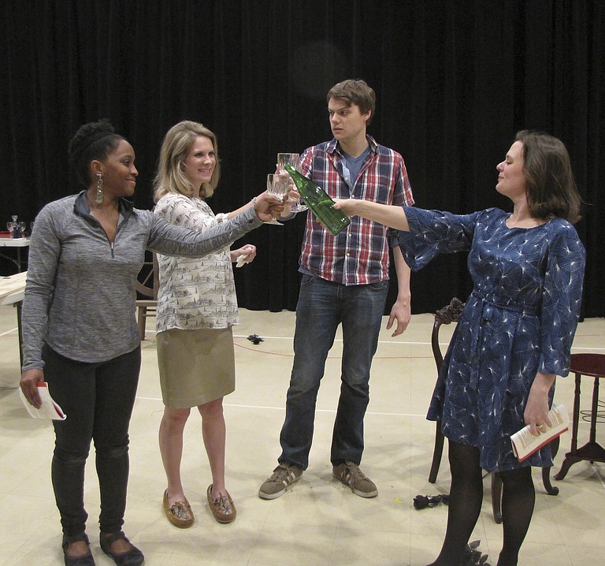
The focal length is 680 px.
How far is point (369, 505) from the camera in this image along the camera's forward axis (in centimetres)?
287

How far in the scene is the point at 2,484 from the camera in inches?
120

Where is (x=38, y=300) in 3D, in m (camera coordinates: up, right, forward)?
(-0.06, -0.82, 2.11)

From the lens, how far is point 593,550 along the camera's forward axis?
2535 mm

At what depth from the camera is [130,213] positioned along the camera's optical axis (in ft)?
7.49

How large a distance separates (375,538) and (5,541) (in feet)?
4.67

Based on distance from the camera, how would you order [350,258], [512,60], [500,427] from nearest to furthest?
1. [500,427]
2. [350,258]
3. [512,60]

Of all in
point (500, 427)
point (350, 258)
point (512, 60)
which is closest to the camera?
point (500, 427)

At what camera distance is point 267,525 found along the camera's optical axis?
271 cm

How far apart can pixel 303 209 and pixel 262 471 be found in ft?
4.56

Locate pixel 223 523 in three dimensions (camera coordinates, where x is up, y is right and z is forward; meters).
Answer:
(-0.96, -0.32, 2.72)

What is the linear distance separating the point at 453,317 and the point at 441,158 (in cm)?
382

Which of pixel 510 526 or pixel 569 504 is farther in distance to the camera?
pixel 569 504

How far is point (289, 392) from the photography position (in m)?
2.96

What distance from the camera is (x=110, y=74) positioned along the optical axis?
22.0 feet

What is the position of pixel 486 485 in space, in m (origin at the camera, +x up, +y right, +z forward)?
(-0.92, 0.83, 3.07)

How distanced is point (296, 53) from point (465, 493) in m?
5.10

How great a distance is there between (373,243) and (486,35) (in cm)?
407

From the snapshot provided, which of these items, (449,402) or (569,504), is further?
(569,504)

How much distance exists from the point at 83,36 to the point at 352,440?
17.8 feet

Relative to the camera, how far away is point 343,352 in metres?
2.96

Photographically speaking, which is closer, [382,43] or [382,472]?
[382,472]

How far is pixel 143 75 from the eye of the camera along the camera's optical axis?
6.70 meters
